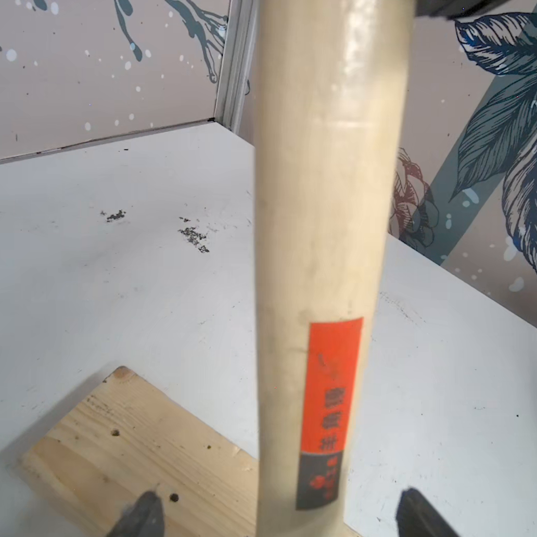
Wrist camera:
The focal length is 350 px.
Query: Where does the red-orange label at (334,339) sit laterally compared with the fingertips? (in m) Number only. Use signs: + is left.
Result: -0.014
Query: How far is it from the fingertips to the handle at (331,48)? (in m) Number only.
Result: 0.099
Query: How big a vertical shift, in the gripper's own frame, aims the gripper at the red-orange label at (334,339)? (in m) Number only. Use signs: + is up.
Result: 0.043
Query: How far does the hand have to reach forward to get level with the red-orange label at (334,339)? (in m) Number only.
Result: 0.010
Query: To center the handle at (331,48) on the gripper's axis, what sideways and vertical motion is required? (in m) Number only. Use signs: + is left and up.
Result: [-0.009, 0.098]
